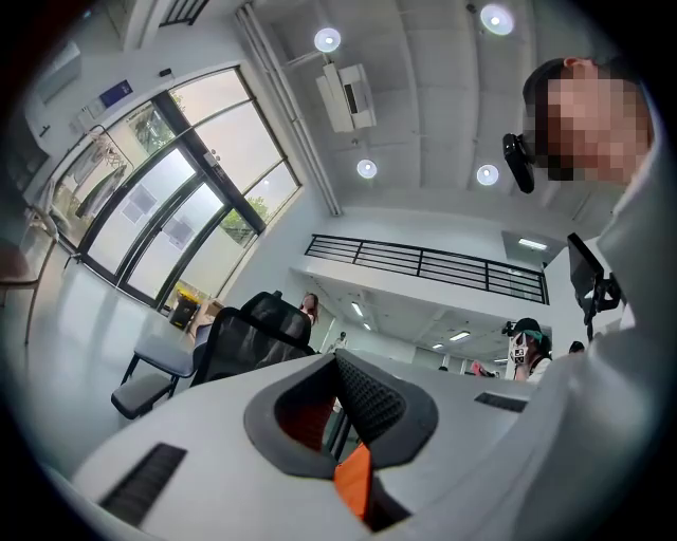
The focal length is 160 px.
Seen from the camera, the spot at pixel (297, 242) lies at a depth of 4.45 meters.
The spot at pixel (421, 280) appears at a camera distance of 3.04 meters.
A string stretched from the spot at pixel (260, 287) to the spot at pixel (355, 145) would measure 4.87 meters.
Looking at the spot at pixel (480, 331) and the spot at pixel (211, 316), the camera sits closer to the spot at pixel (211, 316).
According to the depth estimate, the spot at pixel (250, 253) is 3.32 meters from the camera.
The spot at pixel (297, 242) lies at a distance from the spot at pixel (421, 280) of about 3.34 meters.
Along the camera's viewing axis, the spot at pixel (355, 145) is 4.11 meters out.
